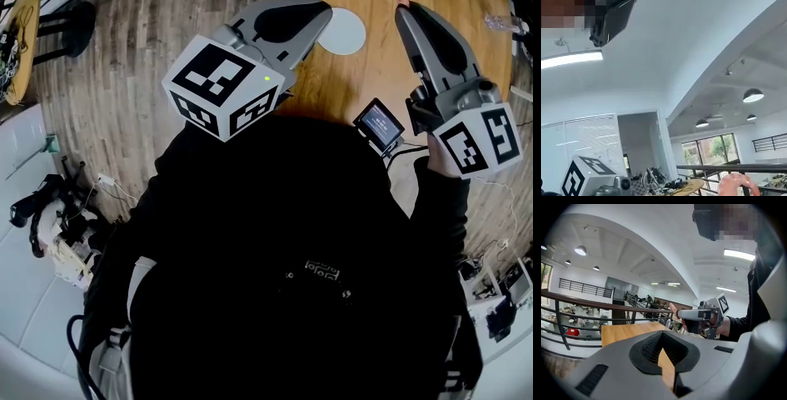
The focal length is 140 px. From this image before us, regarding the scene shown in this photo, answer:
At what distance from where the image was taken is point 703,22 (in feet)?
5.040

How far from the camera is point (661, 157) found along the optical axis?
2867mm

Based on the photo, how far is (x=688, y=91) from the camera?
1.839 m

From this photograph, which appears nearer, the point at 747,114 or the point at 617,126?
the point at 617,126

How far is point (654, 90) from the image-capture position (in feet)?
10.062

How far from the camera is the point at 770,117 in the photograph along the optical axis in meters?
4.807

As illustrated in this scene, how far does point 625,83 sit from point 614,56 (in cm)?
59.1

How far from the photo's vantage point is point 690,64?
1.793 m

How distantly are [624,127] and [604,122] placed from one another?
227.5 cm

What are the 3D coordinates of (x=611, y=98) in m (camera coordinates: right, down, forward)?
(-1.013, -0.009, 2.859)

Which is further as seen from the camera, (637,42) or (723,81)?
(723,81)

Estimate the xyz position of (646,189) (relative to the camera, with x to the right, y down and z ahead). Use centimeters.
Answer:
(-31.7, 113.5, 161.9)

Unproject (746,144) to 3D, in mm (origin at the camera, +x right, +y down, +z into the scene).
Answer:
(4057, 2225, 5738)

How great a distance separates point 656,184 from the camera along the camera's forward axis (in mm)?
1579

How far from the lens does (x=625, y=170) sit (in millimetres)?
2347

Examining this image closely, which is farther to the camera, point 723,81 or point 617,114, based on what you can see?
point 723,81

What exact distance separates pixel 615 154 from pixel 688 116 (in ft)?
10.595

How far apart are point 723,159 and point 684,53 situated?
5.771 meters

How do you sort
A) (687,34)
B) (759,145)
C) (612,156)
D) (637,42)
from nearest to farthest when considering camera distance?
(687,34), (612,156), (637,42), (759,145)

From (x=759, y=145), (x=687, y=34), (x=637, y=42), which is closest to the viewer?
(x=687, y=34)

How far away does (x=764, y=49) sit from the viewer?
9.722ft

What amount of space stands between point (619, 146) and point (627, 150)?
238.8 cm

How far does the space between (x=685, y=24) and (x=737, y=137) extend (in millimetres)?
5825
